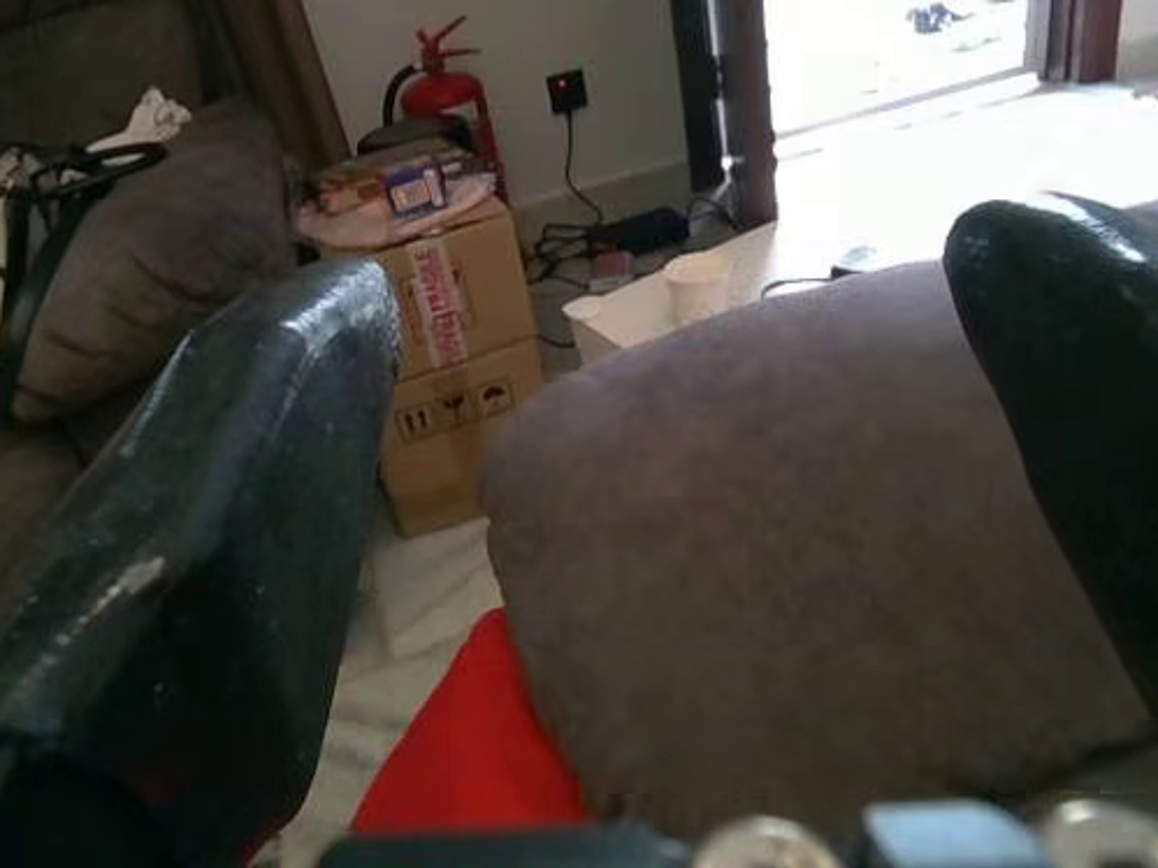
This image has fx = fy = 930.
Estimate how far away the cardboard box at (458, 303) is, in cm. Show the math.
Physical span ≈ 15.9 cm
Edges: (443, 235), (471, 357)
Span in pixels = sqrt((471 - 443)^2 + (357 - 235)^2) = 125 px
Depth = focal length * physical span / span in pixels = 930 * 15.9 / 125 = 118.3 cm
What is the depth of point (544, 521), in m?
0.43
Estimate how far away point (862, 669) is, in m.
0.37
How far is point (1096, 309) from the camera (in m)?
0.08
